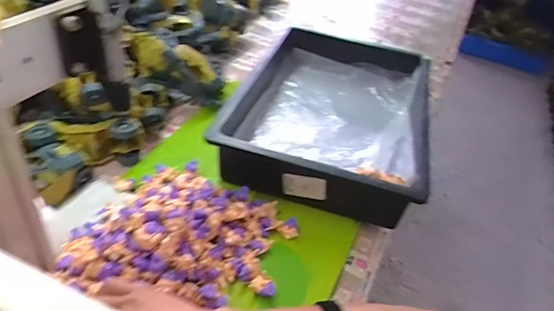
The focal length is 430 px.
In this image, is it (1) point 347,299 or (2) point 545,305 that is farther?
(2) point 545,305

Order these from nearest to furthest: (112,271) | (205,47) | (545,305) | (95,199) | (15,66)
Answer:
(15,66)
(112,271)
(95,199)
(205,47)
(545,305)

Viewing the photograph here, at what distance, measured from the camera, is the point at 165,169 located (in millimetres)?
651

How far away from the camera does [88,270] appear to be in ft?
1.613

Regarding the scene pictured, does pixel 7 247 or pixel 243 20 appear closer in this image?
pixel 7 247

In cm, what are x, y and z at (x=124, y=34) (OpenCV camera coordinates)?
(-26.1, -20.8, 74.1)

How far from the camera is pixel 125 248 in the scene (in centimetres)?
49.0

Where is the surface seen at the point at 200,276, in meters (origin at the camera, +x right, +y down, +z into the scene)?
(-0.091, 0.144, 0.512)

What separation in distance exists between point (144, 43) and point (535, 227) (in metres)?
1.469

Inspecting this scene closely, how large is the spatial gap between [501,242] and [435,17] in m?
0.803

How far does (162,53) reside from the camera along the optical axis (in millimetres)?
719

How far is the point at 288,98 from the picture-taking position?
0.831 metres

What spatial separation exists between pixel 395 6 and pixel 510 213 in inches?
35.74

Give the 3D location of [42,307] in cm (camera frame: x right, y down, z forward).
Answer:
(-9.3, 6.0, 17.1)

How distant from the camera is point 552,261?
1.382 metres

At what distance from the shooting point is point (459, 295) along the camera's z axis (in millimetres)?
1367

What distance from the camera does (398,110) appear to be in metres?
0.824

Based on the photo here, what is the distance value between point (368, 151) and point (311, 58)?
0.853ft

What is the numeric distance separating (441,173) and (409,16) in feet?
2.351

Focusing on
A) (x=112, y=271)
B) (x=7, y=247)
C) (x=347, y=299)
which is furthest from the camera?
(x=347, y=299)

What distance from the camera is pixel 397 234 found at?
1388 millimetres

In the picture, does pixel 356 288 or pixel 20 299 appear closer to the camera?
pixel 20 299

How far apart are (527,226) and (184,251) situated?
4.635ft
